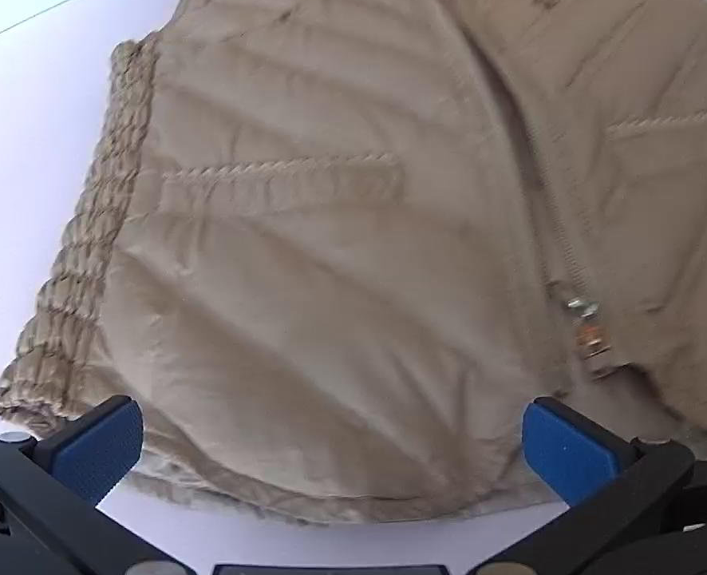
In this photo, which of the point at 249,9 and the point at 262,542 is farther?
the point at 249,9

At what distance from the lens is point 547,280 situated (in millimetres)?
201

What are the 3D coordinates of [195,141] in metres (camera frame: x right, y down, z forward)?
(-0.070, -0.064, 0.252)

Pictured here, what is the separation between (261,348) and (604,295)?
4.59 inches

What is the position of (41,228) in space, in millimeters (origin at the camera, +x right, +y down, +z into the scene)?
(-151, -27, 263)

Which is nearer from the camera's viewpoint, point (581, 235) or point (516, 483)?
point (516, 483)

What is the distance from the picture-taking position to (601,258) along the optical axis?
0.200 meters

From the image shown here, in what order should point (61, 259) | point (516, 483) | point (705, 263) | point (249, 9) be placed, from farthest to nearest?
point (249, 9) > point (61, 259) > point (705, 263) > point (516, 483)

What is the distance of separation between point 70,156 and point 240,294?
163 millimetres

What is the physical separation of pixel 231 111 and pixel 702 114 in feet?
0.715

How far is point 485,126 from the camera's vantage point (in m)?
0.231

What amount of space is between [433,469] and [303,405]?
4.3cm

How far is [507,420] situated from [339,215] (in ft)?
0.312

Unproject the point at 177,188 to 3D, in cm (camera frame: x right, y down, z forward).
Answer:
(-7.2, -4.0, 23.5)

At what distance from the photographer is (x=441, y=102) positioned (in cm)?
24.5

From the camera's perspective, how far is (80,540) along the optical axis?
0.066 m

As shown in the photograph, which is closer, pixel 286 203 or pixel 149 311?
pixel 149 311

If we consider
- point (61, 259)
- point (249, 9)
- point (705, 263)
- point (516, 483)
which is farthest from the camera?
point (249, 9)

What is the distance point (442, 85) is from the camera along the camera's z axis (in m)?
0.252

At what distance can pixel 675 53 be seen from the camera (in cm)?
26.1

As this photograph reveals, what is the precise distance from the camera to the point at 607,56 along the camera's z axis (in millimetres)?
254

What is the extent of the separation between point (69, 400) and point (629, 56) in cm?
28.7

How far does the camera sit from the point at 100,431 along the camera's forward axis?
11.0 cm
